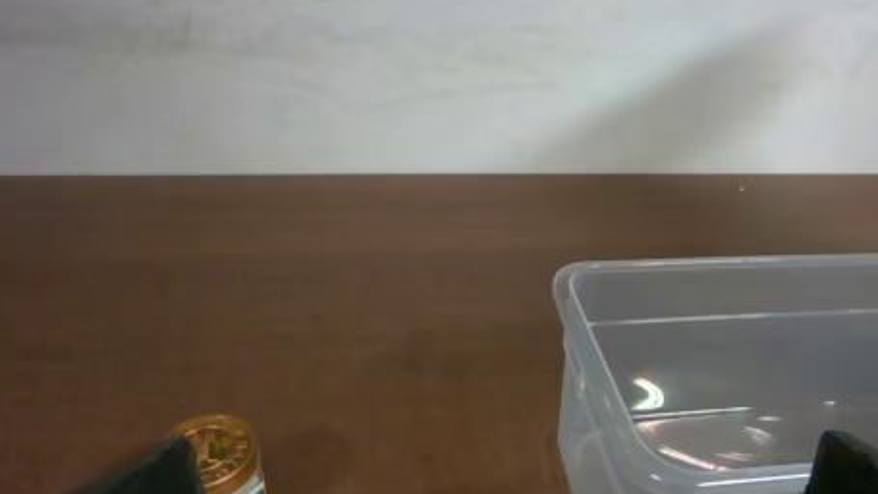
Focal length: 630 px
- Would shoving the container at column 738, row 354 leftward bring it closer to the middle of the picture? Format: JSON
- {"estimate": "yes"}
- To push the container at column 738, row 354 off the nearer of the photo's left and right edges, which side of it do I poke, left or right? Format: JSON
- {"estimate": "left"}
